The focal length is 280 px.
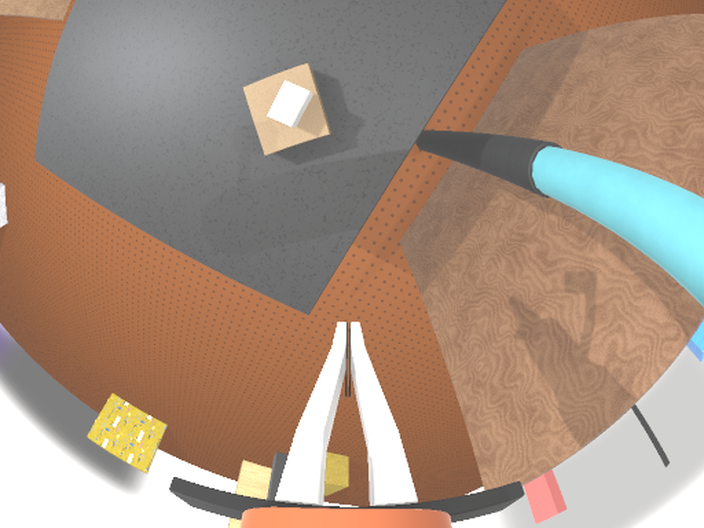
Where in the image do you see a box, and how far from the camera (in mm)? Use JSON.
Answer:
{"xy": [281, 132], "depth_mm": 299}

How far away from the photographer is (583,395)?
0.261 metres

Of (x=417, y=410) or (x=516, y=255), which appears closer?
(x=516, y=255)

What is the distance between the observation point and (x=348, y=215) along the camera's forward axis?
390 millimetres

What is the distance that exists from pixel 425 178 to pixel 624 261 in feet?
2.948

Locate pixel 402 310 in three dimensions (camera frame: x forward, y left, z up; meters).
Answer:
(1.404, -0.261, -0.239)

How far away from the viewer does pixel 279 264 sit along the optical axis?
42.6 cm

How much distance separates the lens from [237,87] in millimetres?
300

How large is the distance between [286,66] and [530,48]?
113.8 cm

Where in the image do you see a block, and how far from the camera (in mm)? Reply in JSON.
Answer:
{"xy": [290, 103], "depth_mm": 258}

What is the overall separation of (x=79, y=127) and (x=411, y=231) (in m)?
1.159

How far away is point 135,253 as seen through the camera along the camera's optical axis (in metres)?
1.239

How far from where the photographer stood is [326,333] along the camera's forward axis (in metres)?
1.475

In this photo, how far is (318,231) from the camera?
40.1cm

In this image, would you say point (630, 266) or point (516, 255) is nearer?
point (630, 266)

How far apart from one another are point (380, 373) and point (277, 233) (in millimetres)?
1465

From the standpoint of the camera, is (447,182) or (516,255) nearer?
(516,255)

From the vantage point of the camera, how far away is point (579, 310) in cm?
33.3

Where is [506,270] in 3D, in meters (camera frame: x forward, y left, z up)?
(0.541, -0.340, -0.014)
